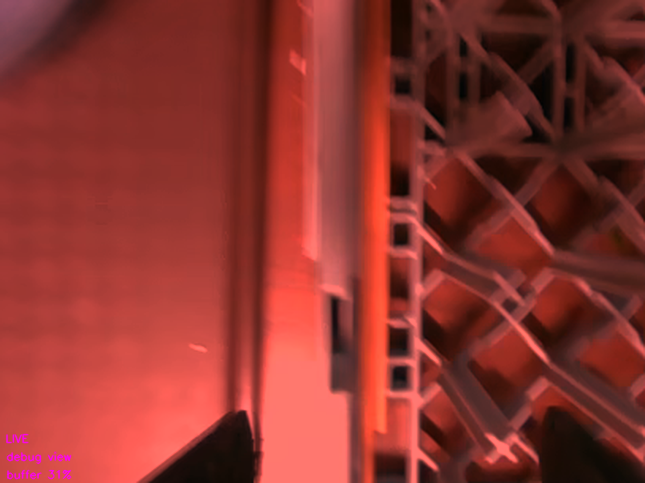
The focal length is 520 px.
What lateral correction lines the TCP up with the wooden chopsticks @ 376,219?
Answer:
From here, 0.5 cm to the left.
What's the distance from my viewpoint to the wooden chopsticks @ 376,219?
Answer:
About 22.1 cm.
